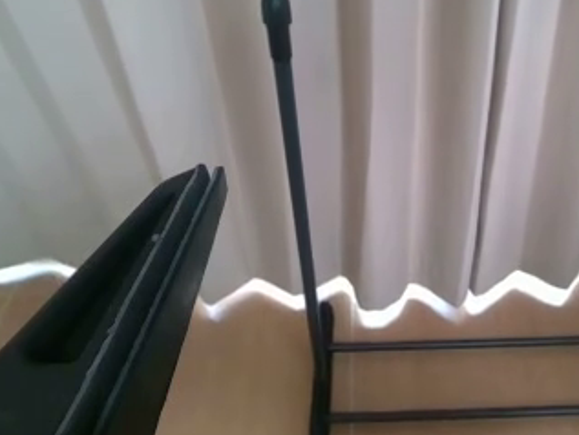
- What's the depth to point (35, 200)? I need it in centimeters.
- 133.2 cm
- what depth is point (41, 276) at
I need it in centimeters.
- 151.6 cm
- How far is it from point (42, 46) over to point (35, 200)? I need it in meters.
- 0.384 m
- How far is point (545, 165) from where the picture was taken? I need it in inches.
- 44.2 in
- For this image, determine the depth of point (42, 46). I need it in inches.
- 41.6 in
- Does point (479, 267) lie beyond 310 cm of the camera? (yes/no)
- no
